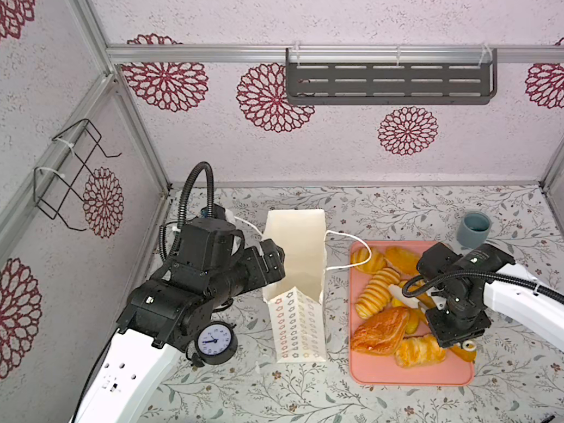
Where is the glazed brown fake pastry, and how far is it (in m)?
(381, 333), 0.856 m
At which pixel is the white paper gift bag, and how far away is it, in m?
(295, 298), 0.724 m
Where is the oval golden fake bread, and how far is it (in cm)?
(395, 255), 102.1 cm
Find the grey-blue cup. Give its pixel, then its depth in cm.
(472, 232), 104.8 cm
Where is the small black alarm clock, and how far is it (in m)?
(215, 342), 0.893 m
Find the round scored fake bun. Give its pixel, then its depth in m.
(373, 260), 1.014 m
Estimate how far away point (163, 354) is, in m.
0.437
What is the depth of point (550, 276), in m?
1.037
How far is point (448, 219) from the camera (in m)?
1.160
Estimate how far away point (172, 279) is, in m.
0.514
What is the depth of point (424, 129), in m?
1.146
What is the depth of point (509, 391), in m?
0.854
